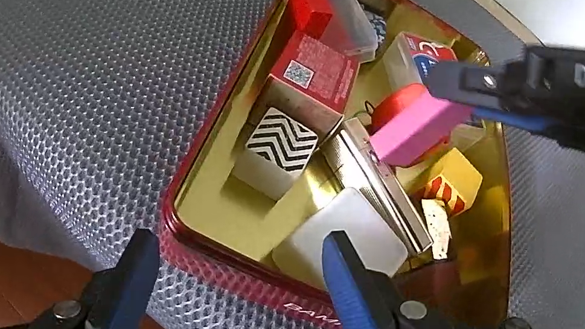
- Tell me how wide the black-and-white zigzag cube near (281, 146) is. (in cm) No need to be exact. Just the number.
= 3
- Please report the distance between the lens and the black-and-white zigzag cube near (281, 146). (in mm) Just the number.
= 171
